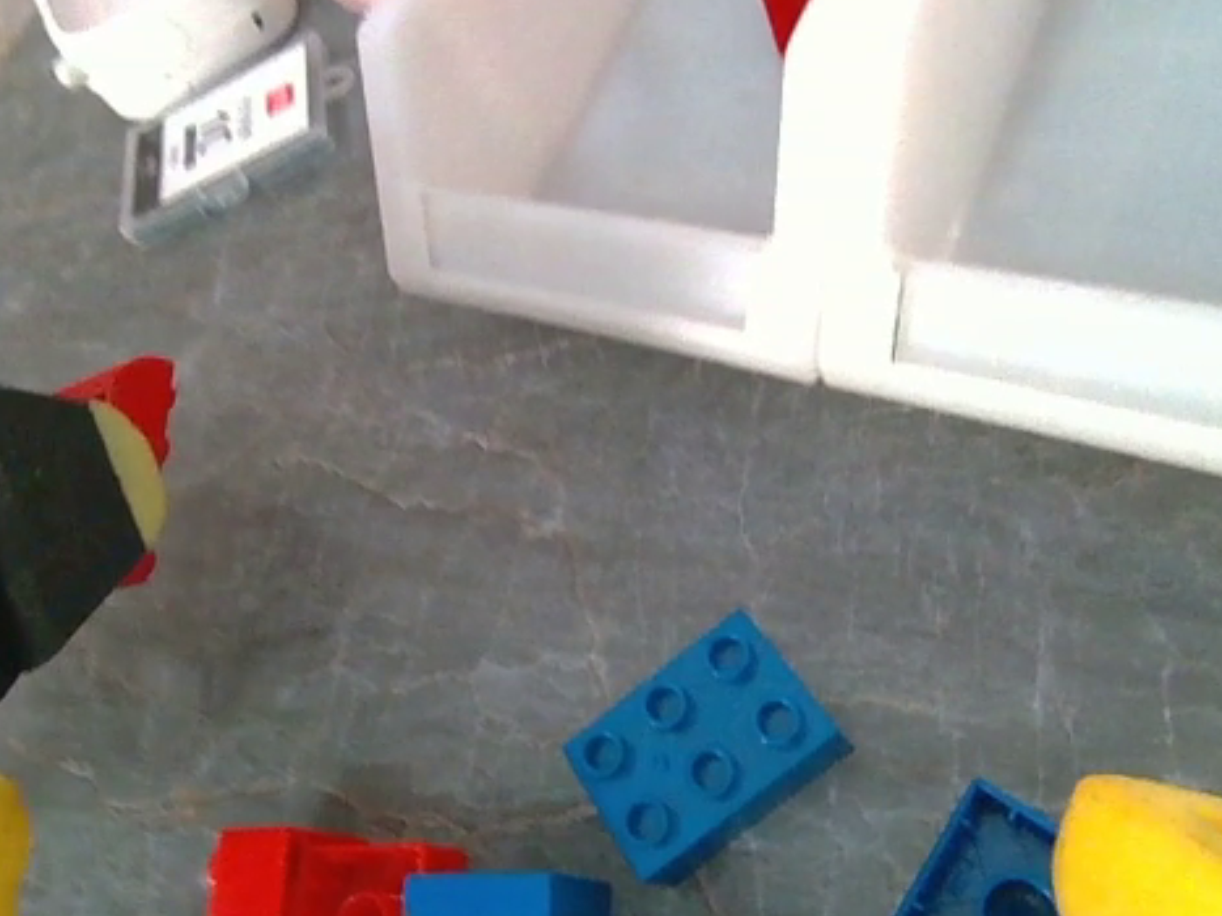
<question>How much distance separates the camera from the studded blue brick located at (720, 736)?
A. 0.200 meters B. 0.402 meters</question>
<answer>A</answer>
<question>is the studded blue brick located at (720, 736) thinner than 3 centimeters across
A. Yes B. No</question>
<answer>B</answer>
